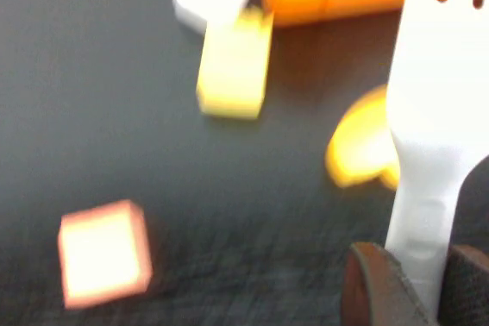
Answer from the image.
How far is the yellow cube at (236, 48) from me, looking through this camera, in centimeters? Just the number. 30.0
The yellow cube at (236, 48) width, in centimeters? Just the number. 3.8
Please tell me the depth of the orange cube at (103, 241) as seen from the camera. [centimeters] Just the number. 27.7
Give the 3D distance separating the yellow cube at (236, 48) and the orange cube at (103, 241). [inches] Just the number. 5.2
